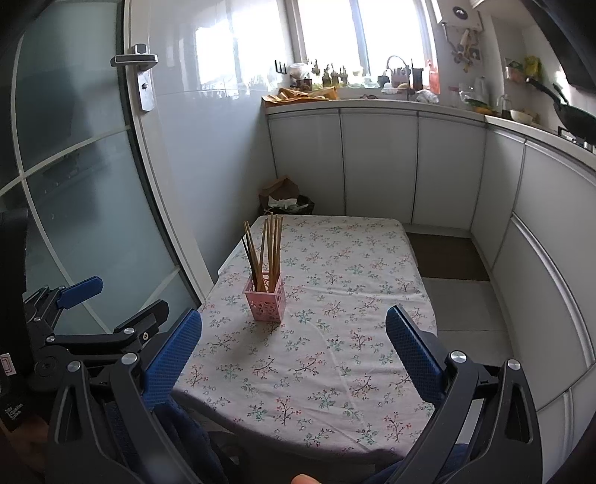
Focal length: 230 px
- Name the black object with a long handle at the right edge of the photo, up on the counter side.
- It is a frying pan.
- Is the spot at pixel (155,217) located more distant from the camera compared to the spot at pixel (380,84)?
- No.
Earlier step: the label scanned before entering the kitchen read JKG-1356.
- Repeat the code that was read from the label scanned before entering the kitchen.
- The scanned label read JKG-1356.
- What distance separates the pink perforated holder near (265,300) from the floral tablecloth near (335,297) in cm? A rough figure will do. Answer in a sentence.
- The distance is about 19 cm.
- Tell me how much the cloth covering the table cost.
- I can't tell what the cloth cost from a photo.
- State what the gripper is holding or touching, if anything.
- Nothing; the jaws are open and empty.
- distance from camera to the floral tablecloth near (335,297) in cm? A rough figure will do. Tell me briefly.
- Around 57 cm.
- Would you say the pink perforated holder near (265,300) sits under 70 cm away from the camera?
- Yes.
